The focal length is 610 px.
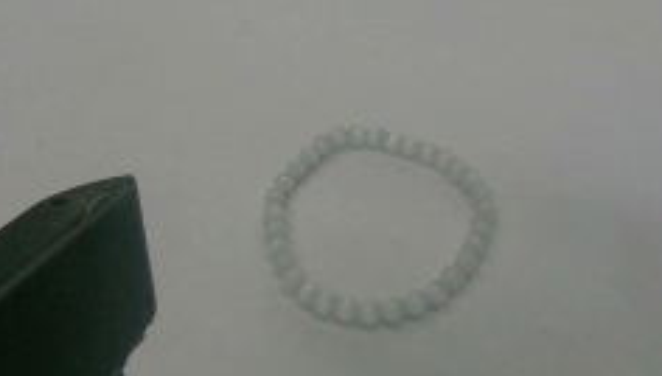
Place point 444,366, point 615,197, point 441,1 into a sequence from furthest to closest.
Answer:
point 441,1, point 615,197, point 444,366

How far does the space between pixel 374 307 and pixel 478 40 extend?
4.35 inches

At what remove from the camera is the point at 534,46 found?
21.0 cm

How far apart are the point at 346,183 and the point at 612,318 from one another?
0.083 m

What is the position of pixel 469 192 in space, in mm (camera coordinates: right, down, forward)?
(41, 1, 175)

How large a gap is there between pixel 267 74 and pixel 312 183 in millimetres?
54

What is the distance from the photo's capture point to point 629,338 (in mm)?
142

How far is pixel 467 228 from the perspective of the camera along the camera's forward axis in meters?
0.168

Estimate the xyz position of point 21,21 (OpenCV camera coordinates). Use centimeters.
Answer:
(-12.3, -6.7, 25.9)

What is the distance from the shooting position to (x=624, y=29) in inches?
8.25

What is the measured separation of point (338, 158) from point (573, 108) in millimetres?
78

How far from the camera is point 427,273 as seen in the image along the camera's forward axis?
0.161m

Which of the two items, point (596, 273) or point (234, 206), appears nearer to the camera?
point (596, 273)

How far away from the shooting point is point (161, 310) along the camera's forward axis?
6.56 inches

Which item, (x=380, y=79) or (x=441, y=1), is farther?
(x=441, y=1)

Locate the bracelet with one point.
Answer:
[377,315]

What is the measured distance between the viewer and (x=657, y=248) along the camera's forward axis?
0.155m

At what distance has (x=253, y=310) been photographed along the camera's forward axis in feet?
0.532
